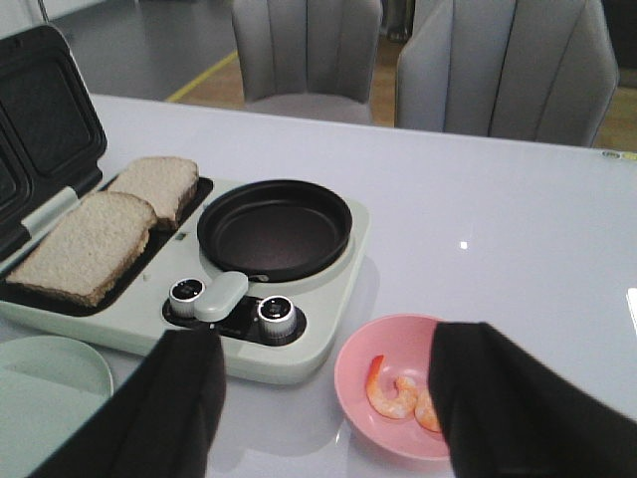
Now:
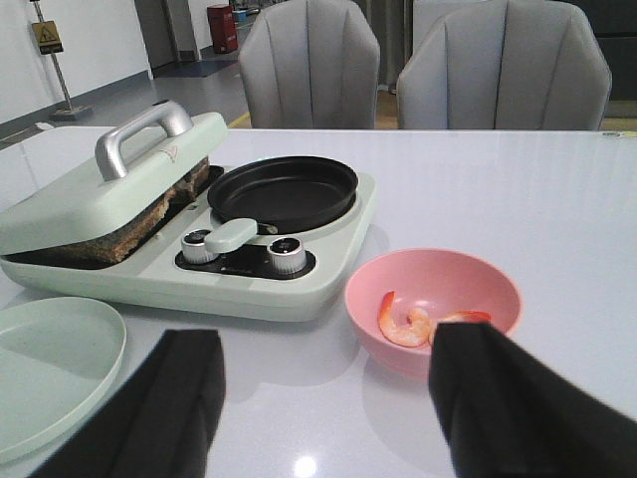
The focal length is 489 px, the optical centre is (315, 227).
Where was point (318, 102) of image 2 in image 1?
[313, 60]
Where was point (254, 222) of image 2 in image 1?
[245, 279]
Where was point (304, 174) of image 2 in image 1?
[297, 199]
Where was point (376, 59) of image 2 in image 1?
[377, 18]
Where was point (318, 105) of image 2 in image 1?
[313, 64]
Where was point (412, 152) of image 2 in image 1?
[409, 160]
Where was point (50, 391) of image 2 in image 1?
[35, 447]
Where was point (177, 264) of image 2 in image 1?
[164, 316]
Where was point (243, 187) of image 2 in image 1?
[233, 212]
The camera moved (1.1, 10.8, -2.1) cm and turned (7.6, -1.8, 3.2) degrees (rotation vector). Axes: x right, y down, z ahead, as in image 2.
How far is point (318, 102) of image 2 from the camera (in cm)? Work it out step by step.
Same point in image 1: (313, 60)
Lens distortion: small
Without the rotation = (313, 60) rotated by (-7.6, 1.8, -3.2) degrees = (321, 130)
Disparity in y = 130 - 102 = 28 px
Pixels from centre = 130 - 227 = -97 px
Depth = (focal length * move down - pixels from centre * move ahead) / disparity = (489 * 10.8 - (-97) * (-2.1)) / 28 = (5281.2 - 203.7) / 28 = 5077.5 / 28 = 181.3 cm
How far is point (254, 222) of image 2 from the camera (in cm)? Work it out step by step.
Same point in image 1: (245, 279)
Lens distortion: small
Without the rotation = (245, 279) rotated by (-7.6, 1.8, -3.2) degrees = (264, 349)
Disparity in y = 349 - 222 = 127 px
Pixels from centre = 349 - 227 = 122 px
Depth = (focal length * move down - pixels from centre * move ahead) / disparity = (489 * 10.8 - 122 * (-2.1)) / 127 = (5281.2 - (-256.2)) / 127 = 5537.4 / 127 = 43.6 cm
